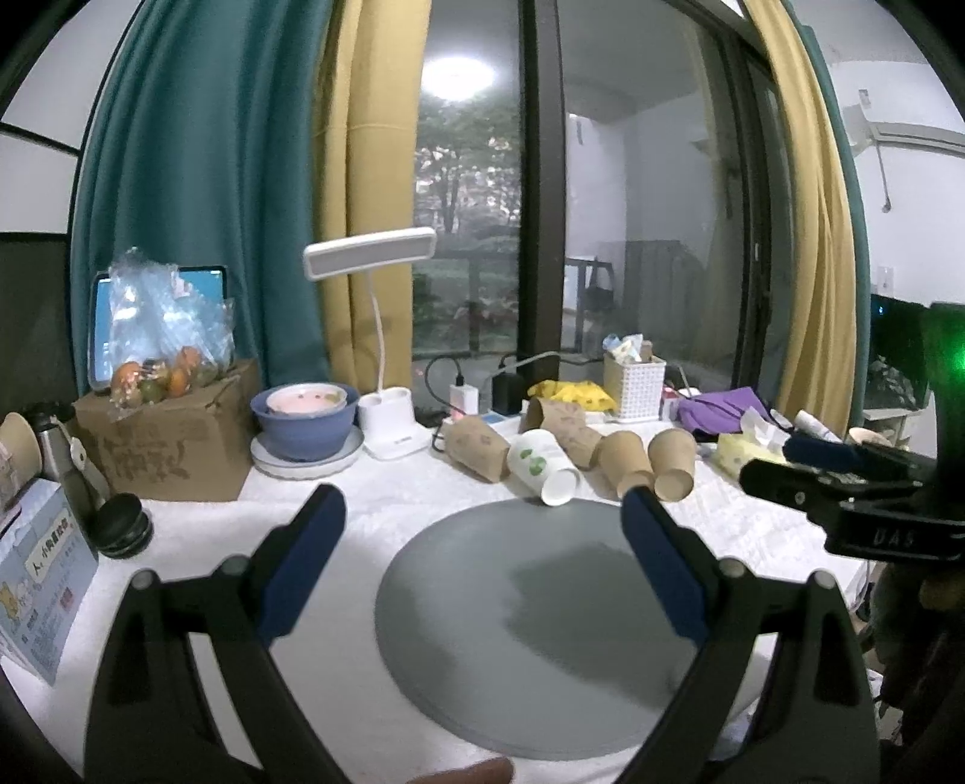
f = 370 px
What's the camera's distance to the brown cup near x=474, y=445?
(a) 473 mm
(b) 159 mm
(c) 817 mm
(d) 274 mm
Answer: a
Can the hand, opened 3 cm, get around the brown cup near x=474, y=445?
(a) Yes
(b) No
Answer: b
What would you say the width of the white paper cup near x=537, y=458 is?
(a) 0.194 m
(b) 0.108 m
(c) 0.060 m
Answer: c
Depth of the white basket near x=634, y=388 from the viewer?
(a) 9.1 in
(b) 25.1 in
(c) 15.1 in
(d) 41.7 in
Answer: b
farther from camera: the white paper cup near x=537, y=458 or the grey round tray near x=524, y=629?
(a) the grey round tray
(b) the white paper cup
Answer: b
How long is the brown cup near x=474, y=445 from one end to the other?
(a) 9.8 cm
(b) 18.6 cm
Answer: a
